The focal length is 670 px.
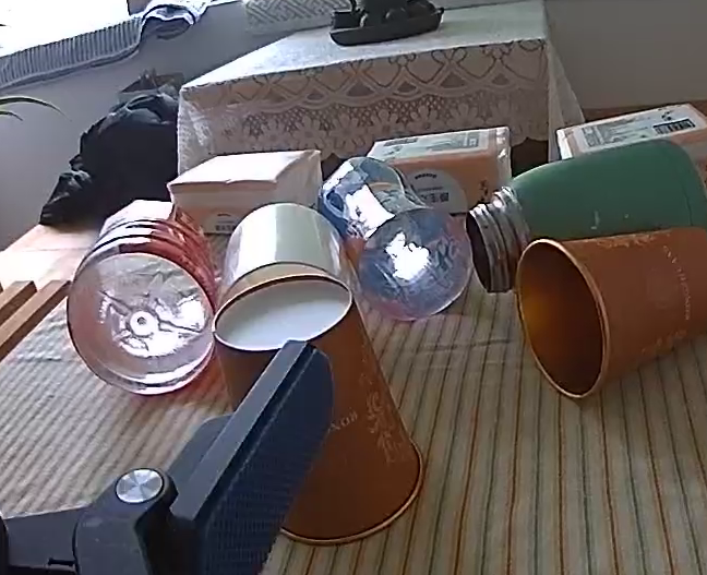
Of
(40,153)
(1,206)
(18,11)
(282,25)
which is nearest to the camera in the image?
(282,25)

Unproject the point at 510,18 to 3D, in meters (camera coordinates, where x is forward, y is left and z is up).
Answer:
(1.313, -0.318, 0.569)

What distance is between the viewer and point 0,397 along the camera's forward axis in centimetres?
38.5

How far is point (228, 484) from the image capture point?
0.283 feet

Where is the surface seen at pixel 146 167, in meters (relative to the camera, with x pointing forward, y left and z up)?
(1.515, 0.495, 0.256)

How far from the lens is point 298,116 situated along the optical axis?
120.8cm

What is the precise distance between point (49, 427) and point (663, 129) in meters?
0.445

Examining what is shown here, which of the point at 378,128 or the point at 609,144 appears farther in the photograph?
the point at 378,128

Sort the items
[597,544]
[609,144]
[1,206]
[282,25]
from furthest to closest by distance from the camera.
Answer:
1. [1,206]
2. [282,25]
3. [609,144]
4. [597,544]

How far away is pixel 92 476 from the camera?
0.309m

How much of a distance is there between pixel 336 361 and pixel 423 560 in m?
0.080

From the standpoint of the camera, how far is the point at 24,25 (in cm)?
268.3

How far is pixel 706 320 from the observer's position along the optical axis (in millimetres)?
276

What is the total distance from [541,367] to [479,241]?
74 millimetres

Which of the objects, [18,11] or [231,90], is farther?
[18,11]

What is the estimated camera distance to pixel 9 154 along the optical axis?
2308 millimetres

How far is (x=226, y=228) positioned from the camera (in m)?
0.544

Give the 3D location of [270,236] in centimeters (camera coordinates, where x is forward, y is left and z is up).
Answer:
(34.0, 4.3, 2.5)

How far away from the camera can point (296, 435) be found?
10.7cm

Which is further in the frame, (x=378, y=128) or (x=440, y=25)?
(x=440, y=25)

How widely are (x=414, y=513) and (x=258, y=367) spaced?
0.086m

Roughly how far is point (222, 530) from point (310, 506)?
171 millimetres

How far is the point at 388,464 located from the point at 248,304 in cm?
7.8
